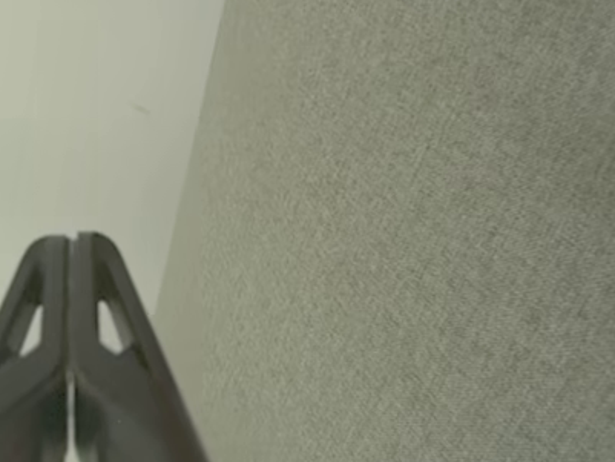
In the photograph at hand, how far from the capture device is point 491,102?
22.2 cm

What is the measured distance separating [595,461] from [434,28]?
133mm

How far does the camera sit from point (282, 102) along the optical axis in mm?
358

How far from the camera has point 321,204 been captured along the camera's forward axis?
0.31m

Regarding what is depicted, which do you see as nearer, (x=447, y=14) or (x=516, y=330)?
(x=516, y=330)

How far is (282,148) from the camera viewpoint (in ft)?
1.15

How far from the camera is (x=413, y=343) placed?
24.1 cm

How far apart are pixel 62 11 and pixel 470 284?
458 millimetres

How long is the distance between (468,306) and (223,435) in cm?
18.9

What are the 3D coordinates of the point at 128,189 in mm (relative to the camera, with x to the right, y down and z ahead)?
(-159, -37, 648)

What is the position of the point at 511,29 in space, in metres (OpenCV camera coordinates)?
(0.051, -0.053, 0.218)

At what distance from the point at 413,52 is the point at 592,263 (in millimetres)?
101

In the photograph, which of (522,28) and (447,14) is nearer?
(522,28)

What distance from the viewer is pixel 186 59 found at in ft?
2.03

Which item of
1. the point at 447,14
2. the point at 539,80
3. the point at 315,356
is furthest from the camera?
the point at 315,356

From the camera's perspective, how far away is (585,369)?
0.621 ft

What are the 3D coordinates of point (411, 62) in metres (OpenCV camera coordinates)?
(0.031, -0.055, 0.261)

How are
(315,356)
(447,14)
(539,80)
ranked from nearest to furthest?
(539,80) → (447,14) → (315,356)

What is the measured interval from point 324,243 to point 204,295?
14.3 cm

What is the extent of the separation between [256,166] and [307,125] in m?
0.06

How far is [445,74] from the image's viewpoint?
9.57 inches

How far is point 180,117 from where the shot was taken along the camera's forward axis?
63.3cm
